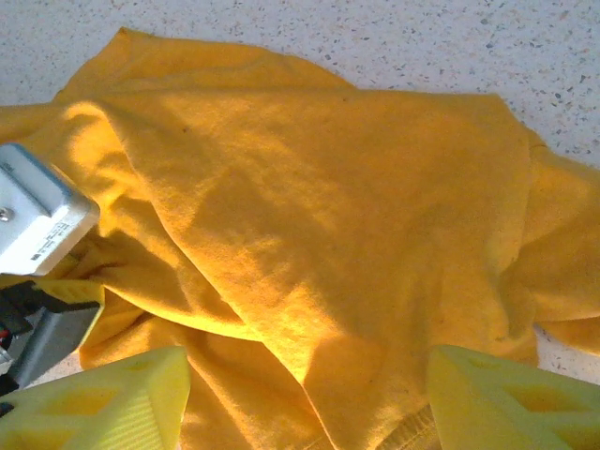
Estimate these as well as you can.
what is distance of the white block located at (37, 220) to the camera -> 14.2cm
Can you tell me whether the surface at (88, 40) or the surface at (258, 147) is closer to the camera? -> the surface at (258, 147)
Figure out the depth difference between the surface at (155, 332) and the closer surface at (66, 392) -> 16.3cm
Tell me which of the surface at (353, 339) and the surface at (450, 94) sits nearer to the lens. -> the surface at (353, 339)
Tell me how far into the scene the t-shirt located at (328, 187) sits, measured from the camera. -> 21.1cm
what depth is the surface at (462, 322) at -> 17.5cm
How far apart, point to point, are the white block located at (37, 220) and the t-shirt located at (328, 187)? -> 13.9cm
